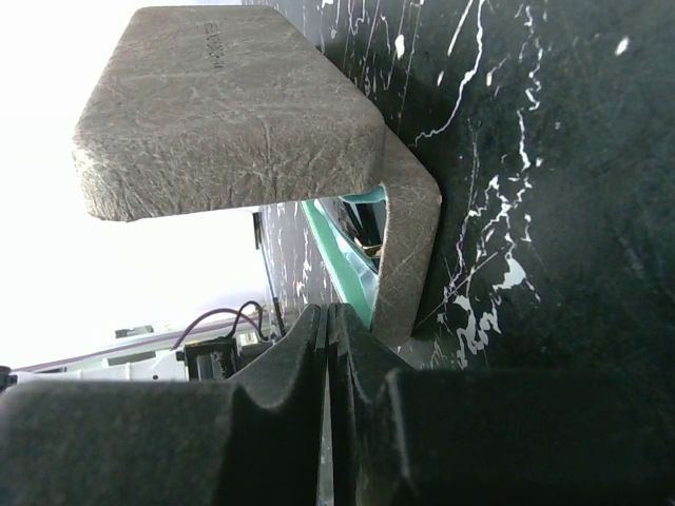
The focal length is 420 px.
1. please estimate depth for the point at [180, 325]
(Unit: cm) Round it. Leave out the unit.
96
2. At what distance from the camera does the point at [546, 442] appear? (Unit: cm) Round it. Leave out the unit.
3
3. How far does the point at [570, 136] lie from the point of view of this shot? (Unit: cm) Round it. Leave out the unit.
7
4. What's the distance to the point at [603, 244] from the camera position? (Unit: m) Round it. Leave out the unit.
0.06
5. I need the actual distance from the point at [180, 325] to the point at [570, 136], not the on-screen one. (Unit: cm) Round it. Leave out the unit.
99
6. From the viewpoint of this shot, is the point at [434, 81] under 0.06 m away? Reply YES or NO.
NO
